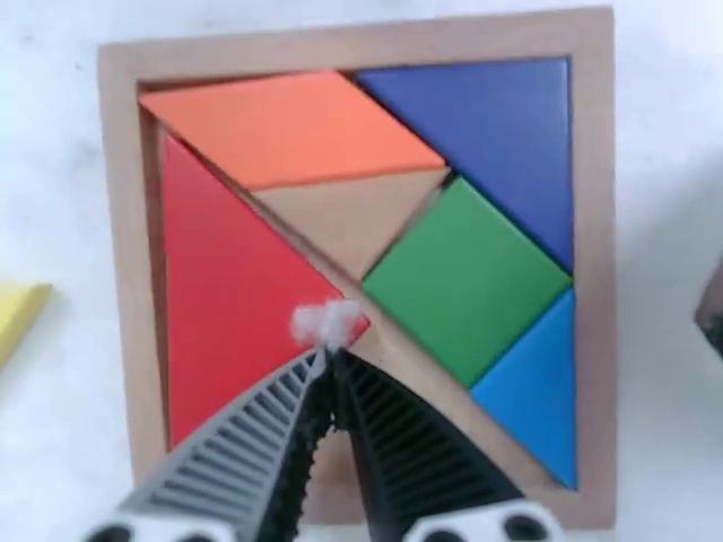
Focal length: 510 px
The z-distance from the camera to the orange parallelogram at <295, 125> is 12.1 centimetres.
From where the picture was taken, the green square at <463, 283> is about 12.1 centimetres away.
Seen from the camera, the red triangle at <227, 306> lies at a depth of 12.8 centimetres.
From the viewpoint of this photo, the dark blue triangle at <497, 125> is 11.5 centimetres away.
